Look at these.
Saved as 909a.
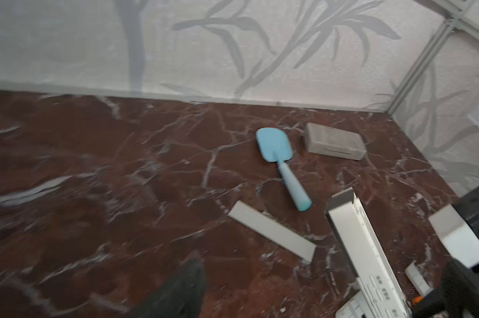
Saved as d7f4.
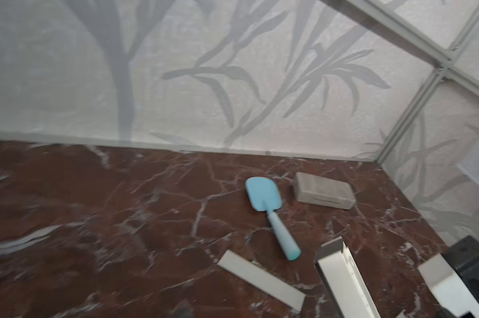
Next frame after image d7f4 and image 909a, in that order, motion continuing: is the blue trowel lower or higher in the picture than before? higher
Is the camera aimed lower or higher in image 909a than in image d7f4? lower
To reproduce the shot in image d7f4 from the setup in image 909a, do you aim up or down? up
